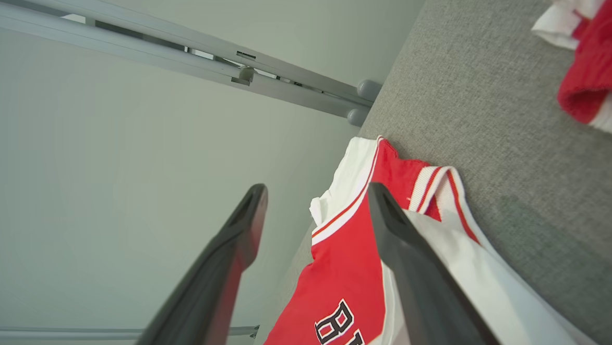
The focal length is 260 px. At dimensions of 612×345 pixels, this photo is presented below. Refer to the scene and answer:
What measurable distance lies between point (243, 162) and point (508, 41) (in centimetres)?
50.3

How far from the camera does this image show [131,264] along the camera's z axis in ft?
2.17

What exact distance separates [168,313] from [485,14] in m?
0.22

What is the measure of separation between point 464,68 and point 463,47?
0.72 inches

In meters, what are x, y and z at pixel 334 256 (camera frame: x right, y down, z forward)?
(0.028, 0.080, 0.243)

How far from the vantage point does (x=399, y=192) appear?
0.577ft

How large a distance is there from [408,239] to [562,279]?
7.5cm

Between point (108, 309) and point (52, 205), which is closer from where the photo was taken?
point (52, 205)

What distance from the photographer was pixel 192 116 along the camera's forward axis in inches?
19.29

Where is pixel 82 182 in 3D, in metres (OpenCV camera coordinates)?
(-0.456, 0.020, 0.512)

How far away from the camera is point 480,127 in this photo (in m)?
0.14

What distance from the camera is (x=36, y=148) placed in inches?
18.01

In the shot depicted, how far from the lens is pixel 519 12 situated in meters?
0.13

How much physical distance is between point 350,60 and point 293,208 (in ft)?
1.24

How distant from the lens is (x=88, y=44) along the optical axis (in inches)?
15.37

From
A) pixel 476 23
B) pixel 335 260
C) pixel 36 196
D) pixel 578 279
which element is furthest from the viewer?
pixel 36 196

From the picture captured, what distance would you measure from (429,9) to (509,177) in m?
0.17

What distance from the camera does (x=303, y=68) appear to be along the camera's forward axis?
1.591 ft

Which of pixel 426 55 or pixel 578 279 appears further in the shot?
pixel 426 55

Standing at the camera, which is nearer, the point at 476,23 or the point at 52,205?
the point at 476,23

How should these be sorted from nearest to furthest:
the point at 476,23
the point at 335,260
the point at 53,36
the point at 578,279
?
the point at 578,279 < the point at 476,23 < the point at 335,260 < the point at 53,36

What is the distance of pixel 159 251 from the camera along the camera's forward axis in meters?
0.66

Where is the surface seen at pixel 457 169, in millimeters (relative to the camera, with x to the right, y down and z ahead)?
(89, -2, 148)
